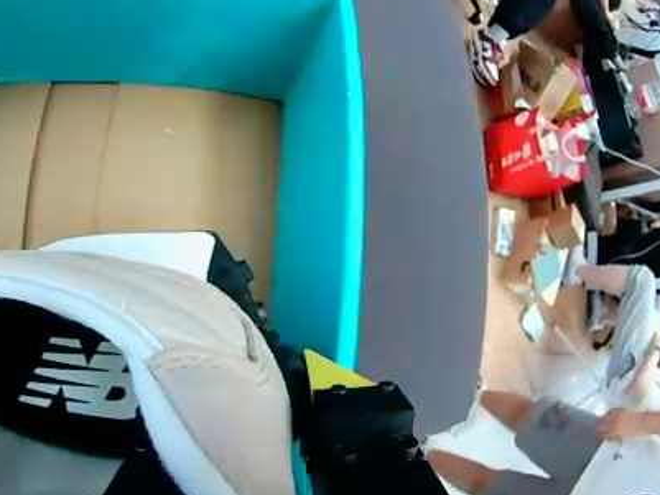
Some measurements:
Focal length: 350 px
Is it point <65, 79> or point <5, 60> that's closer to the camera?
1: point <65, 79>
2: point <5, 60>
2
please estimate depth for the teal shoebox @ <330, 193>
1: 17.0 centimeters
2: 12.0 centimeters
1
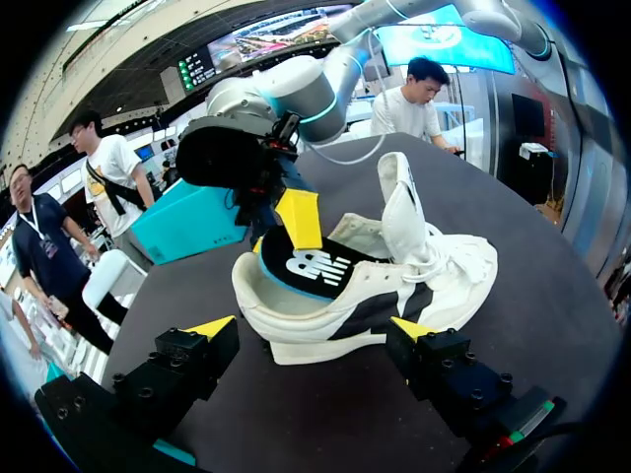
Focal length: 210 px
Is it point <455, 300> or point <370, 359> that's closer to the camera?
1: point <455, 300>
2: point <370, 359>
1
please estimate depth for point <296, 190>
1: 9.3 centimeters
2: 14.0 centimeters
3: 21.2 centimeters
2
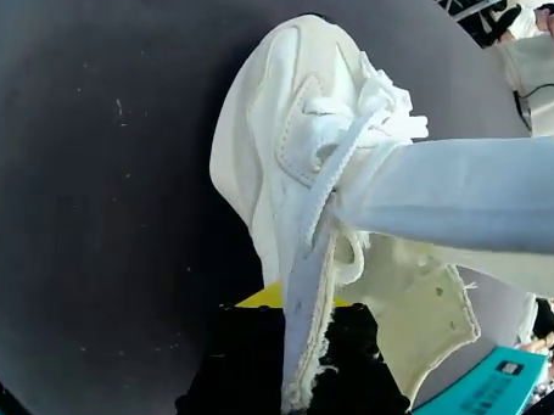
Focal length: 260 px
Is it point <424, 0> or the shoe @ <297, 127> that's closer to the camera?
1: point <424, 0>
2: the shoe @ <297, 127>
2
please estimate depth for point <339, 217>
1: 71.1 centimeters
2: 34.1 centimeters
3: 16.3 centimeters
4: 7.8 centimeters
4
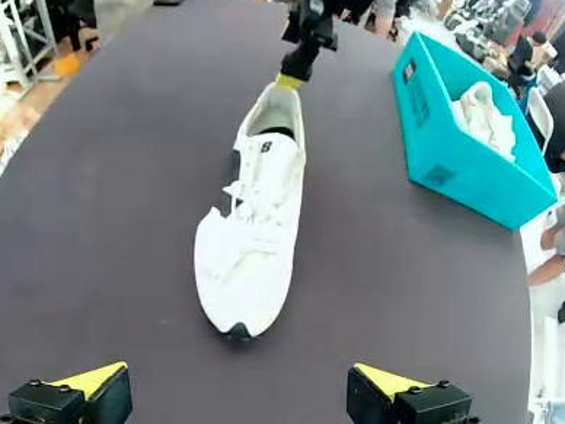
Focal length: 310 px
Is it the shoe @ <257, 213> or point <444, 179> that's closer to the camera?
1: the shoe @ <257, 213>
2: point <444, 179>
1
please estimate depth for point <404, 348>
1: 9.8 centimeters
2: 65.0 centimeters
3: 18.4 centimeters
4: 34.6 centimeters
4
